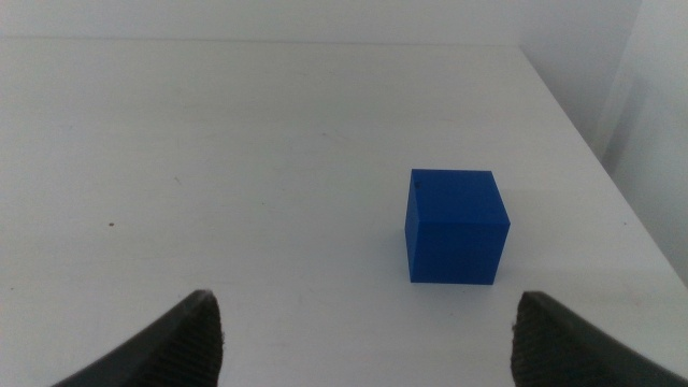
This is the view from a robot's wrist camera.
- Robot self-check: advance 37 cm in gripper direction; still short of the blue cube?
- Nope
- How big is the sideways gap from the hand to the blue cube, and which way? Answer in a sentence.
- That's 5.6 cm right.
